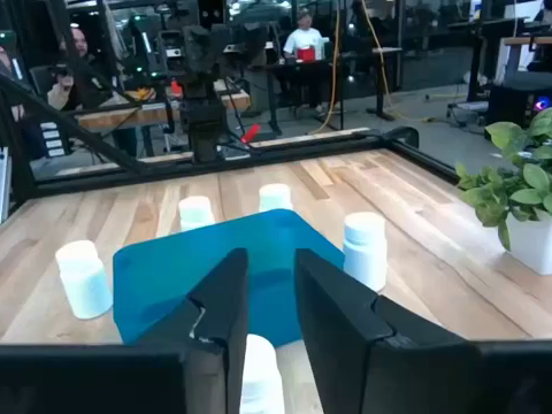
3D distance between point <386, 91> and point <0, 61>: 4.392 meters
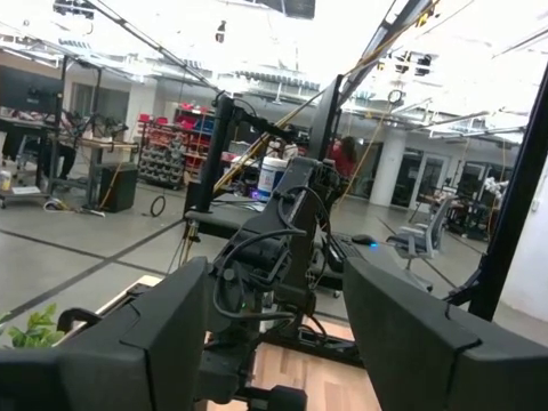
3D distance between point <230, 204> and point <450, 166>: 4.665 meters
